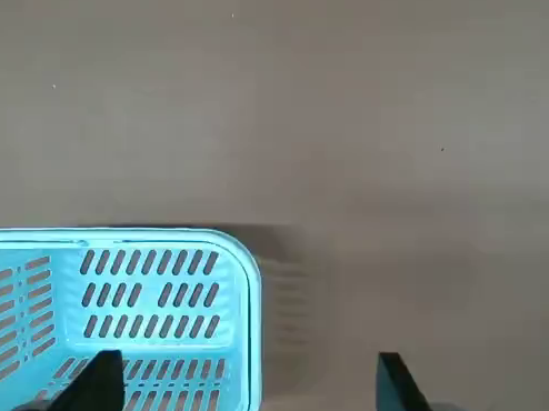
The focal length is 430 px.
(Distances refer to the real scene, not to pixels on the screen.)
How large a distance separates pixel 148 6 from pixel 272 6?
0.538 ft

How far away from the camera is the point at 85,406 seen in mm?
111

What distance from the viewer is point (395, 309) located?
0.612 metres

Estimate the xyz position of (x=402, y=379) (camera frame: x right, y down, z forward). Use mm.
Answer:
(35, 48, 117)

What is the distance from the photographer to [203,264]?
604 millimetres

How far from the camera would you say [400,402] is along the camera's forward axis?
0.108 metres

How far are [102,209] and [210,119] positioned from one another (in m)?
0.195

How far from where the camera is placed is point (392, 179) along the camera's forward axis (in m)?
0.596

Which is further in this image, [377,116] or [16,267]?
[377,116]

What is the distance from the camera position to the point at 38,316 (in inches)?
21.91

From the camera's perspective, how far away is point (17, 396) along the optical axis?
0.494 meters

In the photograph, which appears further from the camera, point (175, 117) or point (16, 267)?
point (175, 117)

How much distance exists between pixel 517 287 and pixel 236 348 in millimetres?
411

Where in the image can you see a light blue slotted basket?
(100, 329)

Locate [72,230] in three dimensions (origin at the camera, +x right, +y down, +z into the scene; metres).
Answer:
(-0.200, 0.025, 0.426)

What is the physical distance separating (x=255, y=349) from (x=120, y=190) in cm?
30.2

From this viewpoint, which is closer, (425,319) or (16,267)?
(16,267)

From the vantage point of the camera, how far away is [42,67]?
0.580 meters
